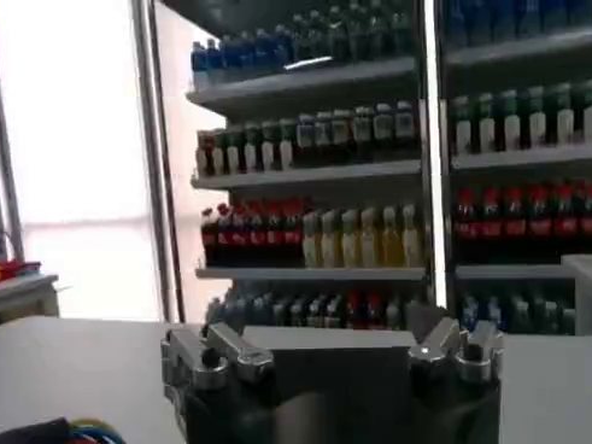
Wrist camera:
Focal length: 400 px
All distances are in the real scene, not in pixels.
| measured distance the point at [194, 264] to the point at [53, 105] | 1.43 m. |
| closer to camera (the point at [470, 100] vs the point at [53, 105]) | The point at [470, 100]. |
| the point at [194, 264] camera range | 2.38 m. |
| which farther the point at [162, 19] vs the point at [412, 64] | The point at [162, 19]. |
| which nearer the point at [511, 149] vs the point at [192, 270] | The point at [511, 149]. |
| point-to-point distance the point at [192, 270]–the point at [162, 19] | 1.43 m. |
